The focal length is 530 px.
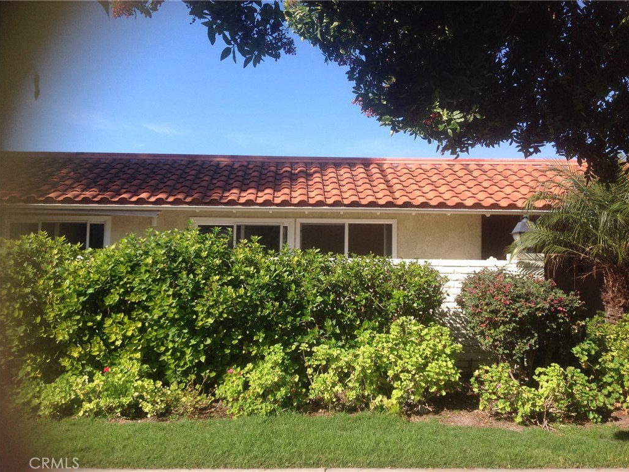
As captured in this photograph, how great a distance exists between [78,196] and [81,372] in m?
4.42

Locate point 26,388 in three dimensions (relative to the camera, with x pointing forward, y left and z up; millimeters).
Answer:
(5707, 3092, -1634)

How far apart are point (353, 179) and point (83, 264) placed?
6185 mm

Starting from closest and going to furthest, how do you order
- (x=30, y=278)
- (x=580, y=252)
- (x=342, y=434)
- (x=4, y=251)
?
1. (x=4, y=251)
2. (x=342, y=434)
3. (x=30, y=278)
4. (x=580, y=252)

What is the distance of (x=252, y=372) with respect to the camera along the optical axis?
6.20 metres

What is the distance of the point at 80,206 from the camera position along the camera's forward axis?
9643 millimetres

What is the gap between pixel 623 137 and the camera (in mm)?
5074

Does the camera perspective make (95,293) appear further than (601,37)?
Yes

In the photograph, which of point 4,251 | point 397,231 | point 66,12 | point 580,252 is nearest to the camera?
point 66,12

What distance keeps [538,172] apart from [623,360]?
6405mm

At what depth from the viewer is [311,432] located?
5.34 meters

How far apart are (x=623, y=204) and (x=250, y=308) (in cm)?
529

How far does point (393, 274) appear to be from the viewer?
22.6 feet

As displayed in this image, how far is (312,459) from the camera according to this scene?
15.4ft

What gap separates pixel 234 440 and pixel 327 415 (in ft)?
4.41

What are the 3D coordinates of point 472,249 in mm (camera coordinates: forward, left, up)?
(10386, -3072, -265)

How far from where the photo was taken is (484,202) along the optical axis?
32.1ft

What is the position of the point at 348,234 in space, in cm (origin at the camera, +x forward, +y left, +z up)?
(1063, -68, 4)

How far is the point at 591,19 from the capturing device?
515cm

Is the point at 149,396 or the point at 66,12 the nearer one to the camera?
the point at 66,12

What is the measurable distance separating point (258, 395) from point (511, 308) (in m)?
3.11

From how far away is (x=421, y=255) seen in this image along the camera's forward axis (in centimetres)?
1038

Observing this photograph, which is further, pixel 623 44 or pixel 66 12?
pixel 623 44
